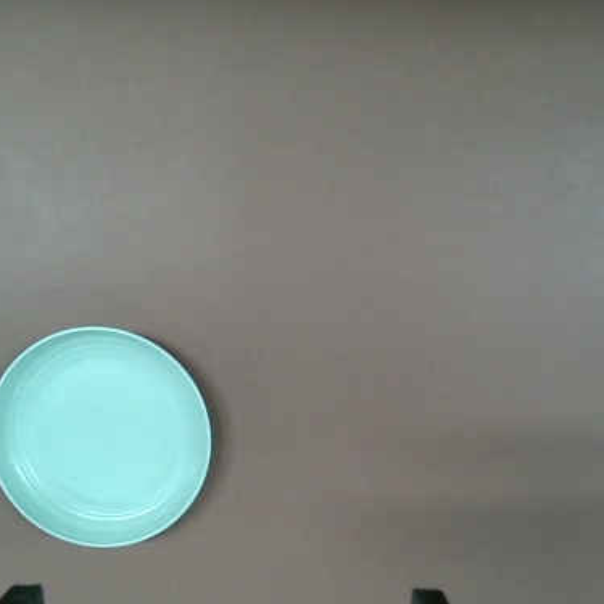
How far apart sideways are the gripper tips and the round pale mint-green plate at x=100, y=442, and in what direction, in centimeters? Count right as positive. -14.4
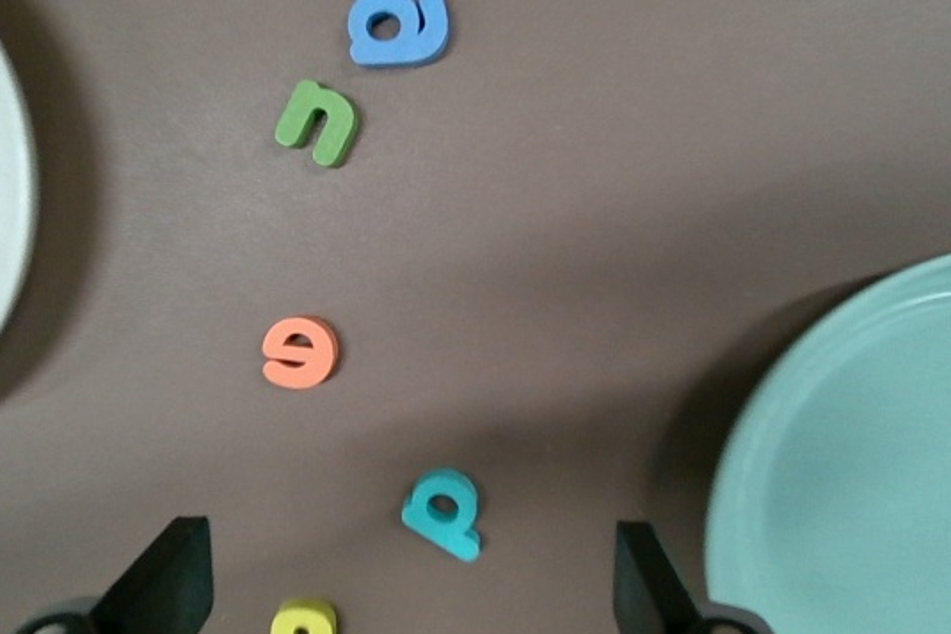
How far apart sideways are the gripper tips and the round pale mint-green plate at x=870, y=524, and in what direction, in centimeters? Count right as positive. 15.7
